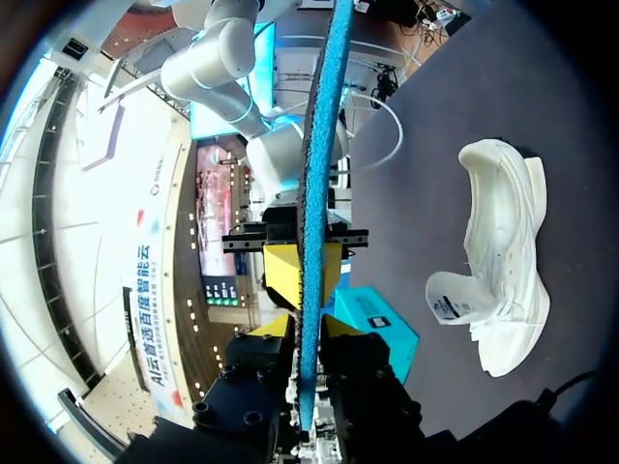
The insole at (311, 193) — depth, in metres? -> roughly 0.060m
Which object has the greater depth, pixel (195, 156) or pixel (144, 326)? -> pixel (195, 156)
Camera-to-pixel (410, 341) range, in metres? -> roughly 0.392m
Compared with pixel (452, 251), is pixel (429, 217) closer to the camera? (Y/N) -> N
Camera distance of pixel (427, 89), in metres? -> roughly 0.303m
